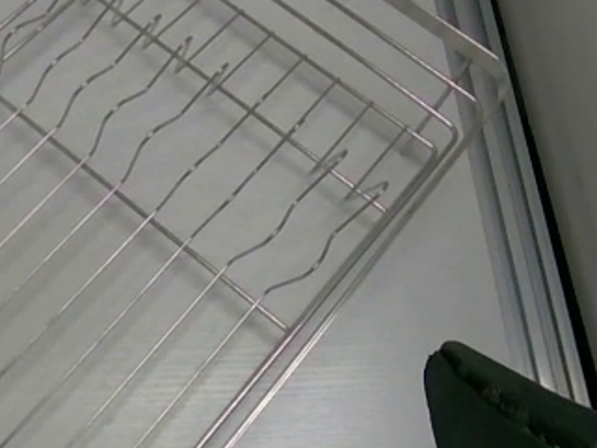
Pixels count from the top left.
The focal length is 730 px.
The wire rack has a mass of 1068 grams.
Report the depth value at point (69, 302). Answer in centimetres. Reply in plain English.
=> From the look of it, point (69, 302) is 45.8 cm from the camera.
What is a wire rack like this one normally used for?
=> Holding dishes
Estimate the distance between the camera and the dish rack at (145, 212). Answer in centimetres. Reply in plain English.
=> The distance from the camera to the dish rack at (145, 212) is 49.0 cm.
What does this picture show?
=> A silver metal wire rack with bent wires rests on a pale grey surface, with a dark gripper part at the lower right and metal rails along the right side.
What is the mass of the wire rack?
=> The wire rack has a mass of 1068 grams.
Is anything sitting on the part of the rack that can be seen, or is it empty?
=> The visible part of the rack is empty.
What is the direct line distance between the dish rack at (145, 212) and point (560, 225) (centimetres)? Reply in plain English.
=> distance from the dish rack at (145, 212) to point (560, 225) is roughly 30.3 cm
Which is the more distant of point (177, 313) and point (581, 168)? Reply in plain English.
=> Between point (177, 313) and point (581, 168), the one lying at greater depth is point (581, 168).
